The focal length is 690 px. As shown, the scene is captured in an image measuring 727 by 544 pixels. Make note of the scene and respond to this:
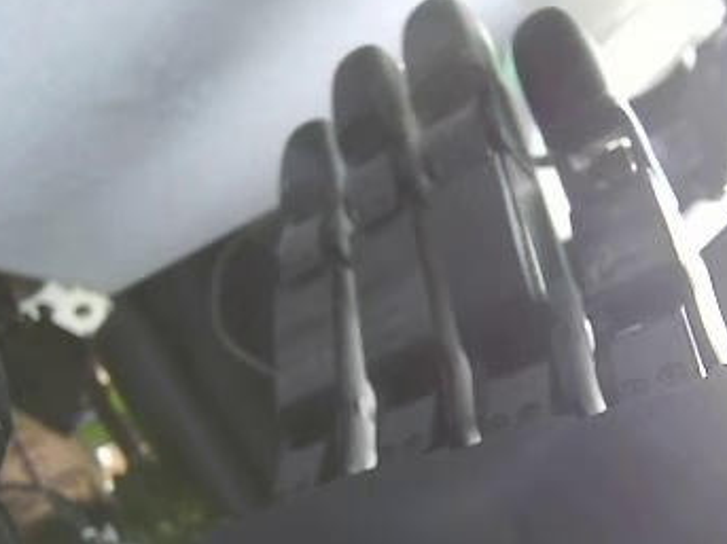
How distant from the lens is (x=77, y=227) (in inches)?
22.83

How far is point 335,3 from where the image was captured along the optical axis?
458 millimetres

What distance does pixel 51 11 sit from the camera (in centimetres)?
33.3

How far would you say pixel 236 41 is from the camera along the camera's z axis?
442mm

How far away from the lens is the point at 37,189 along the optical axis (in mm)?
482

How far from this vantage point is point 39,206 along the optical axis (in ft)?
1.67

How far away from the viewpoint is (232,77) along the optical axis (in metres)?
0.48

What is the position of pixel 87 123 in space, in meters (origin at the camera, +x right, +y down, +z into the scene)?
(-0.165, -0.088, 0.440)

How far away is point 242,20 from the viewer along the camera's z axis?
0.42m

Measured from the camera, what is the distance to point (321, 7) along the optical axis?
45.6cm
